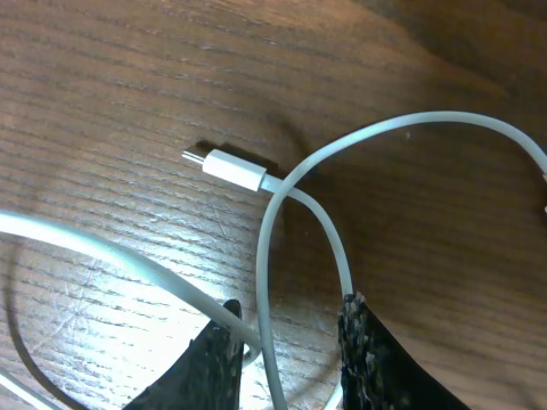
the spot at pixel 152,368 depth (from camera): 118 millimetres.
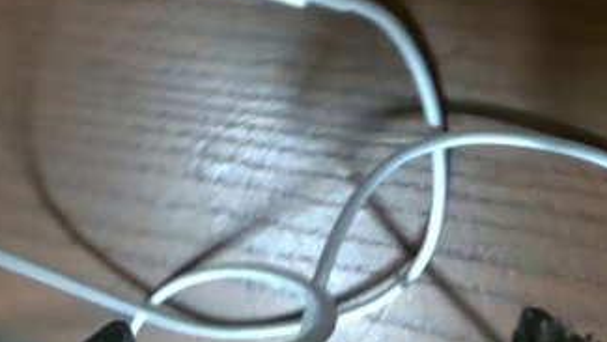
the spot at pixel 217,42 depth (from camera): 129 millimetres.
